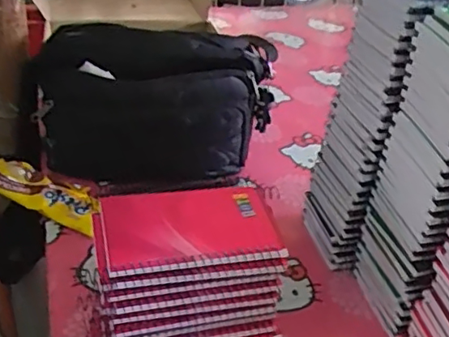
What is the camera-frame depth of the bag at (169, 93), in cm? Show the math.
Edges: (35, 82), (273, 101)
Actual size across the line of sight ≈ 28.4 cm
Size in pixels = sqrt((273 - 35)^2 + (101 - 82)^2) = 239 px
Focal length ≈ 590 px
Distance from the camera = focal length * actual size / size in pixels = 590 * 28.4 / 239 = 70.1 cm
